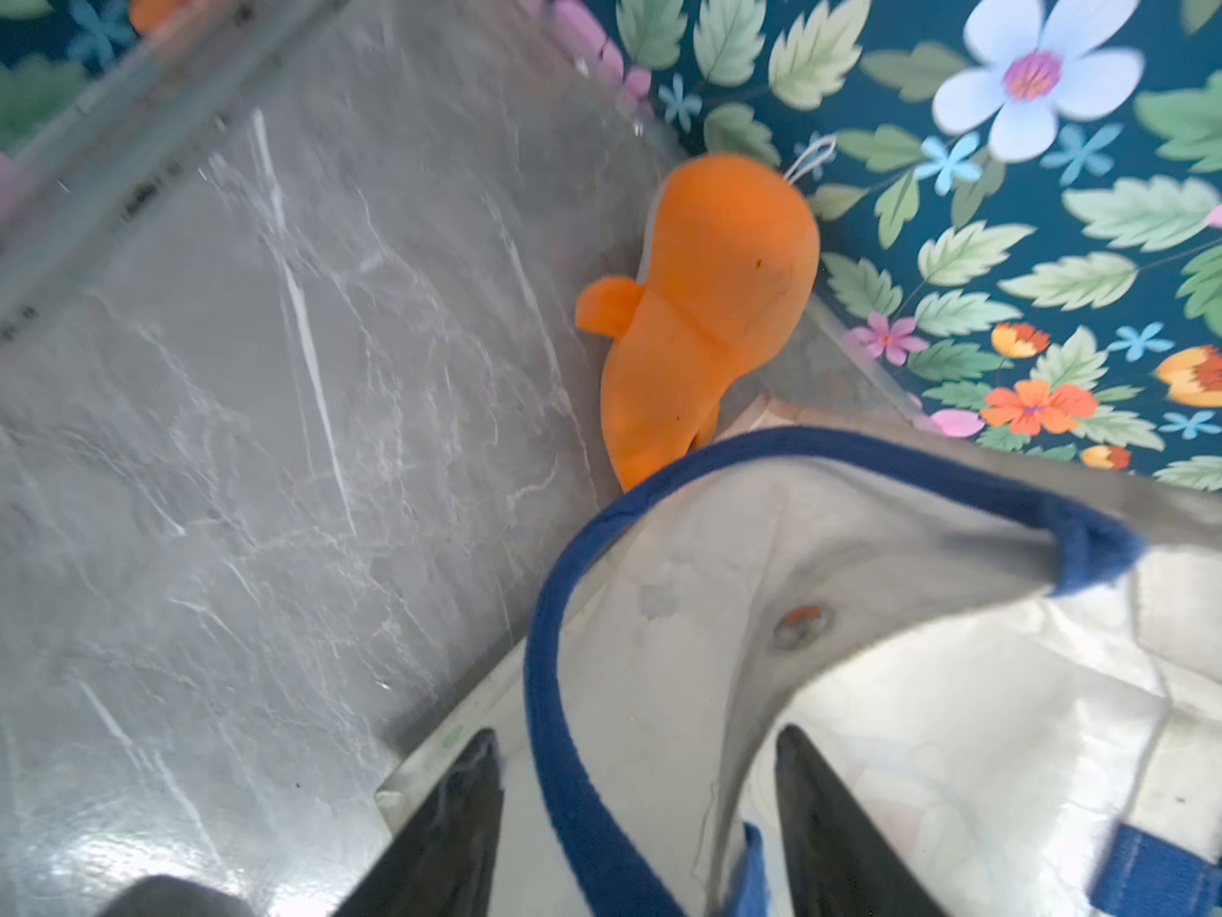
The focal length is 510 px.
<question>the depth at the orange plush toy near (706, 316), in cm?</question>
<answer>28.9</answer>
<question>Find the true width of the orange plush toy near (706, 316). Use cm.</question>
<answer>8.7</answer>
